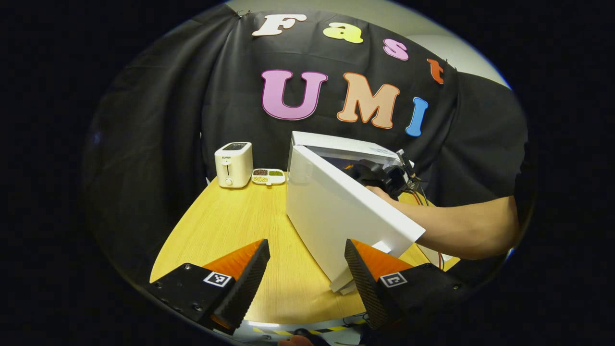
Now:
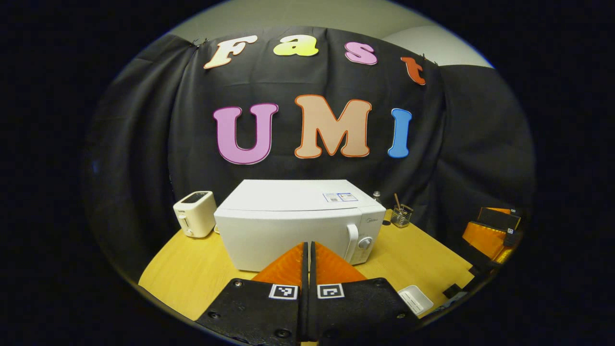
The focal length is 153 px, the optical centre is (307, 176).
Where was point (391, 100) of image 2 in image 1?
[414, 90]
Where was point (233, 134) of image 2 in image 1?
[281, 92]
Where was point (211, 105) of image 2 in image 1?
[257, 67]
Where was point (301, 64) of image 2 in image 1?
[348, 48]
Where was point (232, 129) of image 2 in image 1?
[280, 88]
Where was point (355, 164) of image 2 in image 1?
[379, 134]
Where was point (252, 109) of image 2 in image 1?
[303, 75]
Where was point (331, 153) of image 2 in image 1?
[364, 120]
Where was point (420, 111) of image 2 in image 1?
[435, 103]
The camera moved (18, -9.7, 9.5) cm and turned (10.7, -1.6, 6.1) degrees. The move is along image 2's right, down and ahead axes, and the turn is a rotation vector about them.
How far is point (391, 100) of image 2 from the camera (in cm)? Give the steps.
Same point in image 1: (414, 90)
Lens distortion: too large to triangulate
Depth by eye ≈ 62.0 cm
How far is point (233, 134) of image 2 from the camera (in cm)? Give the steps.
Same point in image 1: (281, 92)
Lens distortion: too large to triangulate
Depth by eye ≈ 59.4 cm
